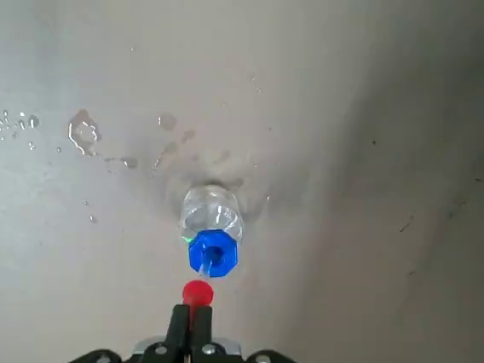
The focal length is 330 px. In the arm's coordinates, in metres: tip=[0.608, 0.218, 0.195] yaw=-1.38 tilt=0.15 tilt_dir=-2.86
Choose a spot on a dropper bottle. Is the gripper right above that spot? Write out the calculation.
Dropper bottle: at (211, 223)
Spot straight below the gripper: (198, 251)
Error right in the image: about 0.009 m
Error up in the image: about 0.008 m
Image right, in the arm's axes = (cos(yaw), sin(yaw)) = (cos(-1.38), sin(-1.38)) = (0.190, -0.982)
Image up, in the arm's axes = (-sin(yaw), cos(yaw)) = (0.982, 0.190)
Move = error right * image right + error up * image up = 0.009 * (0.190, -0.982) + 0.008 * (0.982, 0.190) = (0.010, -0.007) m
Target = tip + move = (0.608, 0.218) + (0.010, -0.007) = (0.618, 0.211) m
Length of the move = sqrt(0.010^2 + (-0.007)^2) = 0.012 m
Lined up (within 0.02 m)? 0.012 < 0.02, so yes
